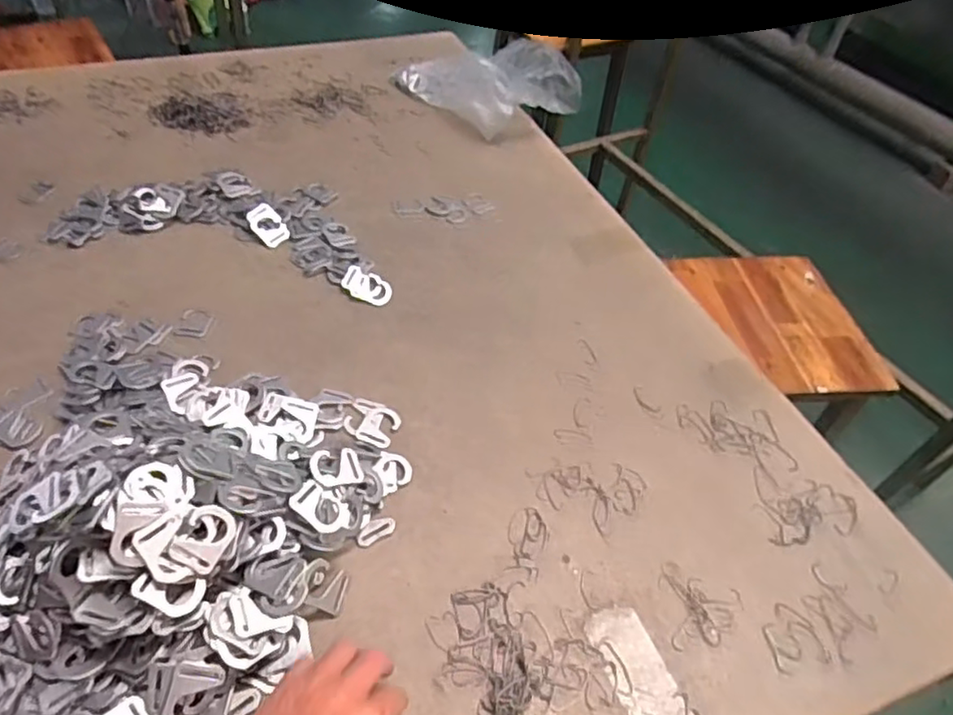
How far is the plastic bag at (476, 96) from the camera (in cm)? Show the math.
Opposite edges: (415, 98), (571, 62)
True span ≈ 25.3 cm
Span in pixels = √((571 − 415)² + (98 − 62)²) = 160 px
Focal length ≈ 650 px
Depth = focal length × true span / span in pixels = 650 × 25.3 / 160 = 102.8 cm
